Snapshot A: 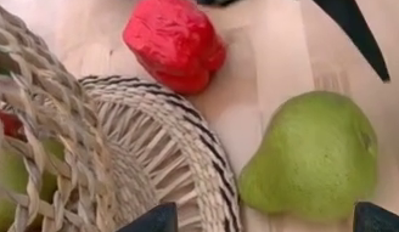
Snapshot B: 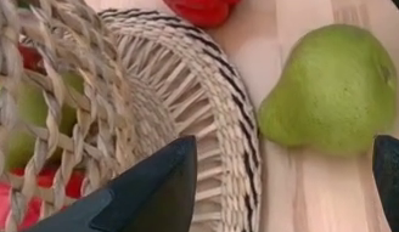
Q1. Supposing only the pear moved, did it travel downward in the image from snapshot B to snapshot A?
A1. yes

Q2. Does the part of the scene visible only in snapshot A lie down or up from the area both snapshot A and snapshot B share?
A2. up

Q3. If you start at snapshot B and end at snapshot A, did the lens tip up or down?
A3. up

